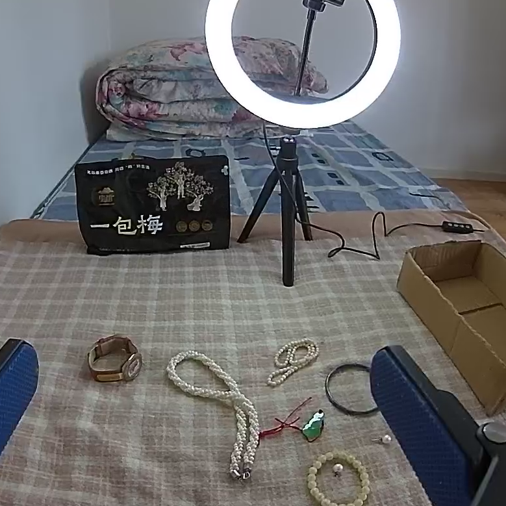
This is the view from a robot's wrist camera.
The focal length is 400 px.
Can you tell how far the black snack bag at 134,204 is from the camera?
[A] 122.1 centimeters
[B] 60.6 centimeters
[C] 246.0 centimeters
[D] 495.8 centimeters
B
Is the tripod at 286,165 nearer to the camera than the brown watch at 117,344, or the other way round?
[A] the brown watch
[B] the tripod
A
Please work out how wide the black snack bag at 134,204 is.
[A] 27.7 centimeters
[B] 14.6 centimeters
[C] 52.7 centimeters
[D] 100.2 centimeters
B
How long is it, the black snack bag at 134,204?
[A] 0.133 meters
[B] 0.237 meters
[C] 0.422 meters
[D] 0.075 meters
B
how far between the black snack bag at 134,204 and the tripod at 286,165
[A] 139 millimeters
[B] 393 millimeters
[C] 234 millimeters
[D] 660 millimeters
C
